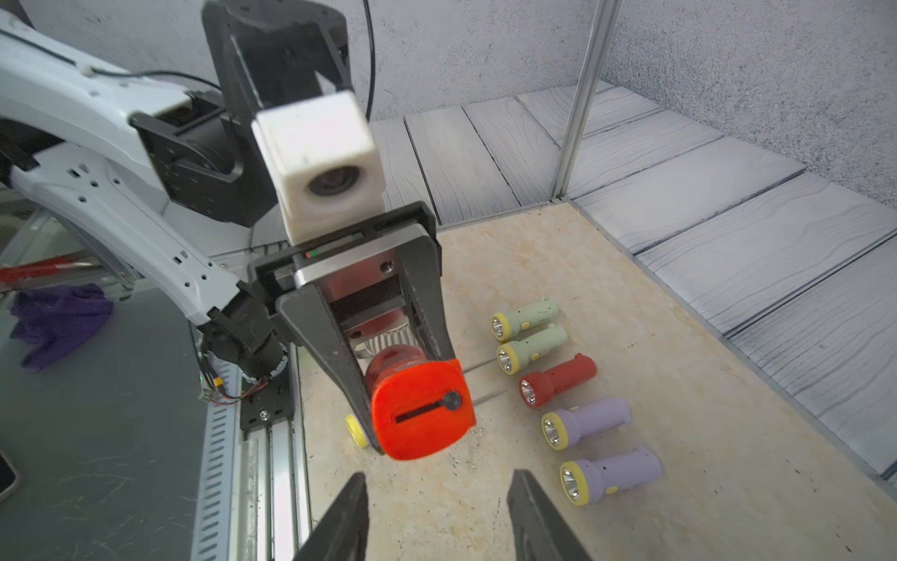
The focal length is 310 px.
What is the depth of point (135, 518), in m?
0.38
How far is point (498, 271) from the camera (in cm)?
65.0
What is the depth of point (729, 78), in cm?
50.0
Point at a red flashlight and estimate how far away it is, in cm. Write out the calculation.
Position in the image: (540, 384)
Edges: (522, 396), (593, 360)
Size in pixels = sqrt((593 - 522)^2 + (396 - 360)^2) = 80 px
True size: about 12.3 cm
Depth = focal length * true size / size in pixels = 310 * 12.3 / 80 = 47.7 cm
